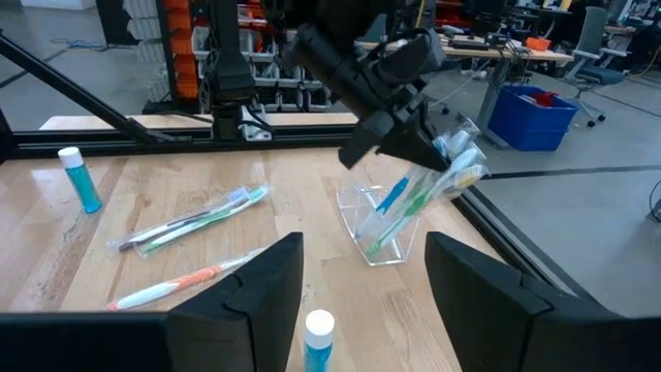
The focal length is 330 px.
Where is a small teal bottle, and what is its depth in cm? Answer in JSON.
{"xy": [69, 155], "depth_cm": 42.0}
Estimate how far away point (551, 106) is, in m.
2.651
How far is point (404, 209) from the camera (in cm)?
39.1
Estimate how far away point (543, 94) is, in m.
2.846
